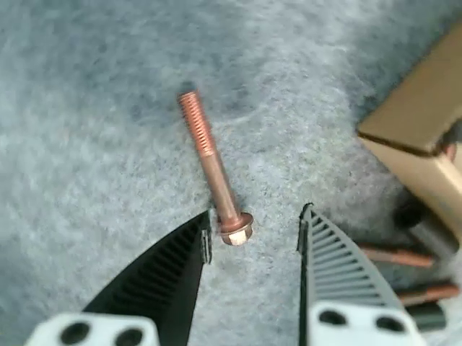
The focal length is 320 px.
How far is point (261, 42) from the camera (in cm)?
15.3
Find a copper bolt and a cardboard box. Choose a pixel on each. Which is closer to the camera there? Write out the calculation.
Copper bolt: at (234, 223), depth ≈ 16.9 cm
Cardboard box: at (403, 132), depth ≈ 14.3 cm
Compare the depths: 14.3 < 16.9
Closer: cardboard box
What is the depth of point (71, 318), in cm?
7.4
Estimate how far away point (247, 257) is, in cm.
18.1
